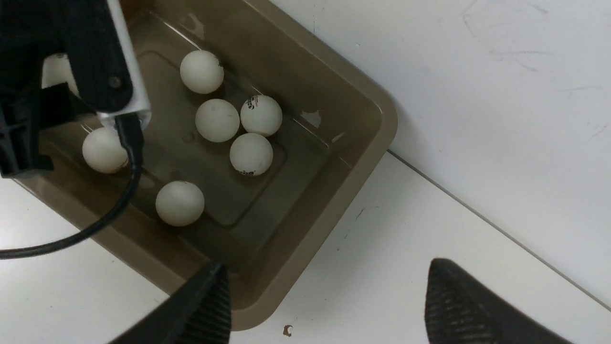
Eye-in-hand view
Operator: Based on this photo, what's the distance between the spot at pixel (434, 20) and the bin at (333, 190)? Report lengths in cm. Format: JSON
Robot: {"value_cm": 14.7}
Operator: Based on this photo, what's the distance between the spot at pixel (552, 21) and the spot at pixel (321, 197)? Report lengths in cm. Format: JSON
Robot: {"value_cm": 20.9}
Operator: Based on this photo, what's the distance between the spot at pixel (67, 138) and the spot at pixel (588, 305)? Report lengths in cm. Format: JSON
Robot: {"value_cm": 55.1}
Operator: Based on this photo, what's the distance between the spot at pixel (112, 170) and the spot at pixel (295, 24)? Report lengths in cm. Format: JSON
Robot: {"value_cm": 20.7}
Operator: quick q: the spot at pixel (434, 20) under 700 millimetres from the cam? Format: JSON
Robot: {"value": true}
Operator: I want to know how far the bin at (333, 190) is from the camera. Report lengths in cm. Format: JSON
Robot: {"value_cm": 35.5}
